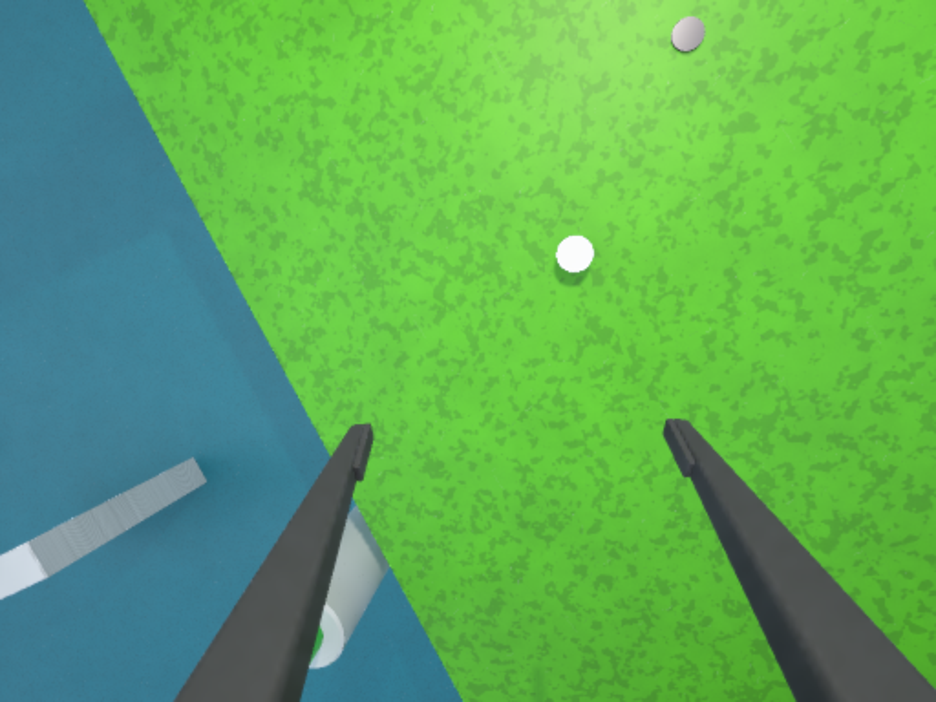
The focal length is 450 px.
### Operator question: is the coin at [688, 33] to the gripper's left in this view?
Nope.

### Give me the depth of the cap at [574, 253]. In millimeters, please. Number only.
361

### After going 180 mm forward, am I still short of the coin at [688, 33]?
Yep.

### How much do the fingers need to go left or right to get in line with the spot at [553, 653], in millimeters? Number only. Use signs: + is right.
+69

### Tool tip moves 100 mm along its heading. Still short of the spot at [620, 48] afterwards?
Yep.

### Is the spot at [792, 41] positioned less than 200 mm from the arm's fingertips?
Nope.

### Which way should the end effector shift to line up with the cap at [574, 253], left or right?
right

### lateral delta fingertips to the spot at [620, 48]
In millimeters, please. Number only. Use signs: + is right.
+100

